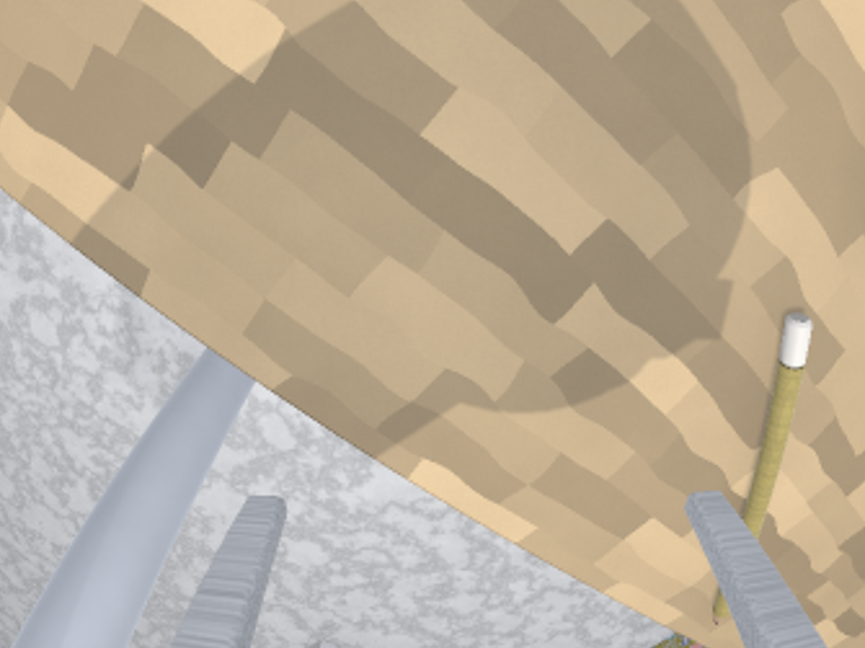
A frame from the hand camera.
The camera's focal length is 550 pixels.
### In the end effector frame, what up/down move lines me up with the spot at pixel (626,277) in millimetres? Leave out the unit. Positive means down.
-26

### sideways and vertical correction to aim the gripper at the spot at pixel (182,50) in millimetres? Leave out the unit. Use signs: + is right and down.
-62, -78

### Is the gap between the fingertips and the pen smaller than 40 mm?
no

### Looking at this frame, should the TCP go left to align with the spot at pixel (626,277)?
no

### Looking down the gripper's axis, how far ahead of the tips is the spot at pixel (182,50) in millimetres? Leave out the unit.
45

